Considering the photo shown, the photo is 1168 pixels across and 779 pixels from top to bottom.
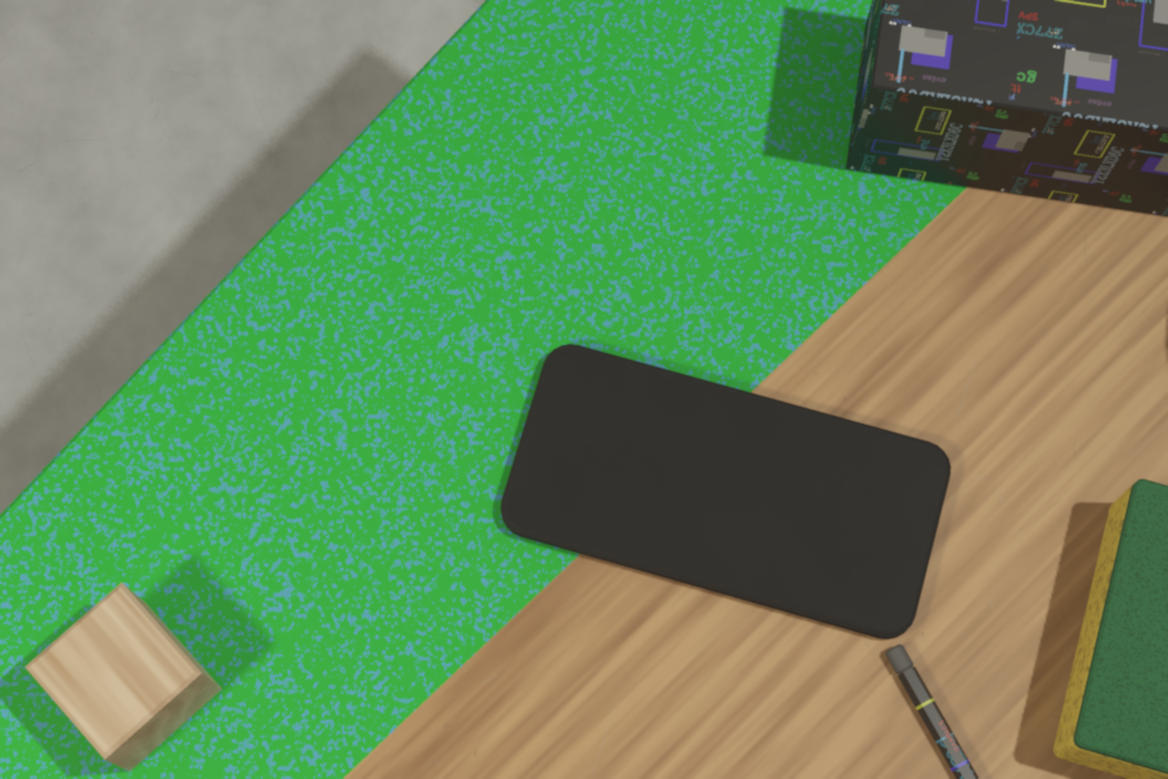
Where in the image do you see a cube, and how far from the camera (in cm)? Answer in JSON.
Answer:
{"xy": [123, 678], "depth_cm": 69.7}

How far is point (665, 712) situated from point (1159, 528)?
18.2 cm

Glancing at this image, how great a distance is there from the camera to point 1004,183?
2.558ft

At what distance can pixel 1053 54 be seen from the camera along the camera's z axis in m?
0.721

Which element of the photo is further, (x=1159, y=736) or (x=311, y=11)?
(x=311, y=11)

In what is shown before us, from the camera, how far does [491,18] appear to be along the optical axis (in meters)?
0.810

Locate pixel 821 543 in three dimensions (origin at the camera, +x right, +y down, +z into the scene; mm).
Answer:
(85, 55, 743)

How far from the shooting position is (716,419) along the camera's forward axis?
756 millimetres

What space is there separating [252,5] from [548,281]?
82.4 centimetres

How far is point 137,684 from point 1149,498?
0.350m

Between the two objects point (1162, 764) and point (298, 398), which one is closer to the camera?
point (1162, 764)

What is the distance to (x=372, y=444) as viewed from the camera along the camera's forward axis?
0.763m

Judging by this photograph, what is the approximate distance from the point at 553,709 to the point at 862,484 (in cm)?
13.7

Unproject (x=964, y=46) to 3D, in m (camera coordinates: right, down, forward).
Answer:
(0.132, -0.119, 0.722)

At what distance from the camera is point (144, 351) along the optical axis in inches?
57.44

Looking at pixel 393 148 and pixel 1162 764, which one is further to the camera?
pixel 393 148

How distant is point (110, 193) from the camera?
1.492 meters

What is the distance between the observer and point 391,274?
0.781m
